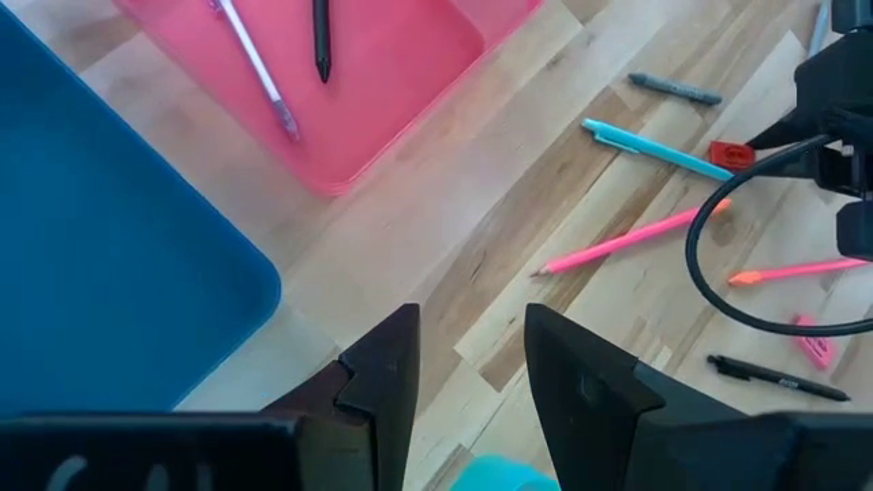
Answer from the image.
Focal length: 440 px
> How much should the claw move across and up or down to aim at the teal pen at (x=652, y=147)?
15.3 cm to the right and 1.3 cm up
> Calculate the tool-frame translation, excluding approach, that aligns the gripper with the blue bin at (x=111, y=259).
19.1 cm to the left and 3.2 cm down
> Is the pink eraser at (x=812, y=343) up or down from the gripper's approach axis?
Down
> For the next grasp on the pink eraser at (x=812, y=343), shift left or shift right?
Right
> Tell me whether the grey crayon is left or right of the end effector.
Right
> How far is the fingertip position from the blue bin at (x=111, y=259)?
23.2 cm
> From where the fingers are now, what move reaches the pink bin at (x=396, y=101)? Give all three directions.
4.0 cm to the left, 4.8 cm up and 21.4 cm forward
